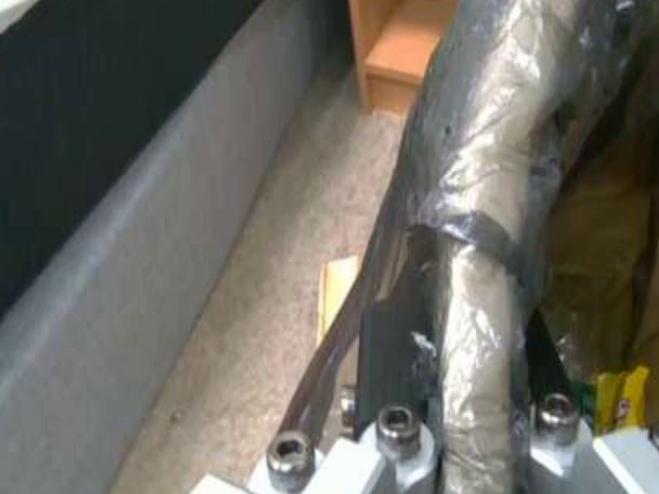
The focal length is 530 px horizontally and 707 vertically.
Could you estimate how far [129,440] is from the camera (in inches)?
22.56

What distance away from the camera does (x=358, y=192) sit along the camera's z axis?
72.2cm

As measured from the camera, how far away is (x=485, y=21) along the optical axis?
115 millimetres

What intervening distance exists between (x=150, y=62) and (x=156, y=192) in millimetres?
92

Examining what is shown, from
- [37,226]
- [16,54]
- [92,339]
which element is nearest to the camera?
[16,54]

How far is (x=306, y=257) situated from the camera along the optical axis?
678 millimetres

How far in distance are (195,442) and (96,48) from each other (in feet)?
1.01

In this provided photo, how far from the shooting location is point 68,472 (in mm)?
500

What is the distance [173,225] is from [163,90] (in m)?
0.10

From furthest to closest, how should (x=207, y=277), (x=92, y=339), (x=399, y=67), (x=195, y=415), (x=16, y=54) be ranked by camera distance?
(x=399, y=67), (x=207, y=277), (x=195, y=415), (x=92, y=339), (x=16, y=54)

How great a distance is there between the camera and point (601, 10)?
11.5cm

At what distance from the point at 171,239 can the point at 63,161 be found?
14.8 centimetres

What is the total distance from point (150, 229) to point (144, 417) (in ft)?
0.54

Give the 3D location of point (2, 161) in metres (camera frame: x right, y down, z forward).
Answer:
(-0.228, -0.044, 0.392)

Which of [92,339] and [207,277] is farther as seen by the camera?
[207,277]

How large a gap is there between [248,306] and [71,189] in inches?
9.79

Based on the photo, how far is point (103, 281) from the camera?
490mm

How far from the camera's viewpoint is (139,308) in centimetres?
54.2

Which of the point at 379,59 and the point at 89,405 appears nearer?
the point at 89,405

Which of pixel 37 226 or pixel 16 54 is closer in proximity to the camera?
pixel 16 54

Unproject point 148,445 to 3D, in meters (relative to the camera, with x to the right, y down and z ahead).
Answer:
(-0.194, 0.163, 0.579)

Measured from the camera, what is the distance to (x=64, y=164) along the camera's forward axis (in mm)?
440

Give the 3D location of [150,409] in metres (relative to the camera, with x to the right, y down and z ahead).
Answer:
(-0.198, 0.137, 0.599)
